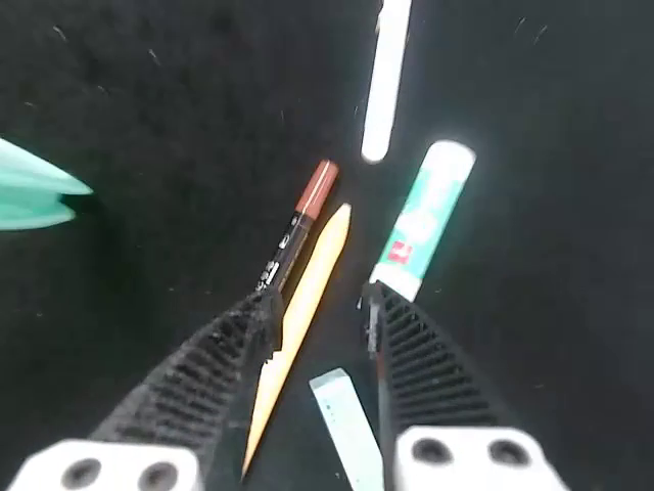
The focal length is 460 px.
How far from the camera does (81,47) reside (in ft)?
0.651

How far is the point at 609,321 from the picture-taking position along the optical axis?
222 millimetres

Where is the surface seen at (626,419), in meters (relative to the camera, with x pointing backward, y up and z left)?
(-0.219, -0.085, -0.145)

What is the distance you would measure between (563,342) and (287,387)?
0.426 feet

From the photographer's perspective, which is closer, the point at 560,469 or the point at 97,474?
the point at 97,474

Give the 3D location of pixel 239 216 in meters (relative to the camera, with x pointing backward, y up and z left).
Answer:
(-0.203, 0.010, 0.035)

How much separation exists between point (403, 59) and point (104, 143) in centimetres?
13.9

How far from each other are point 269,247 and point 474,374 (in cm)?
12.3

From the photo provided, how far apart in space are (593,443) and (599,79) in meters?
0.176

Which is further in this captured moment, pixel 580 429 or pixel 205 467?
pixel 580 429

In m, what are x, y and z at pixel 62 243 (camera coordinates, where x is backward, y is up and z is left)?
(-0.193, -0.002, 0.107)

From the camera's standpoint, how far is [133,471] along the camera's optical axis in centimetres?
7.2

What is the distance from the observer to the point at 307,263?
0.205 metres

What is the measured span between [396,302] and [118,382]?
0.130m

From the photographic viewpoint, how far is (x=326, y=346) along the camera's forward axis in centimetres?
20.4

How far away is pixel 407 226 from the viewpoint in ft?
0.646

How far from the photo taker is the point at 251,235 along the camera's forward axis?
20.3cm

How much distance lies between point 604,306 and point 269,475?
0.173m

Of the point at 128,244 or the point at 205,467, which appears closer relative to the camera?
the point at 205,467

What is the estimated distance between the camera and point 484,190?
0.716ft

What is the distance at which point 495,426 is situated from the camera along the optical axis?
0.276 ft
